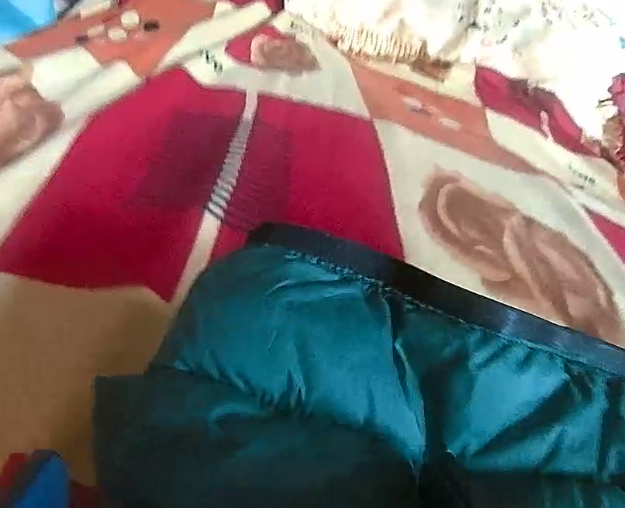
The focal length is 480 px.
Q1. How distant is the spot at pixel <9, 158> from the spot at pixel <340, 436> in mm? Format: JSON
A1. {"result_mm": 335}

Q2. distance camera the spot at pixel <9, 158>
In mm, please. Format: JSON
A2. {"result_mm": 314}

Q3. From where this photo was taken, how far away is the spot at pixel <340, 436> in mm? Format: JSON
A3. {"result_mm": 116}

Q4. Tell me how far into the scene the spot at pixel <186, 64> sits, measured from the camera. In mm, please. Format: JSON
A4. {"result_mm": 499}

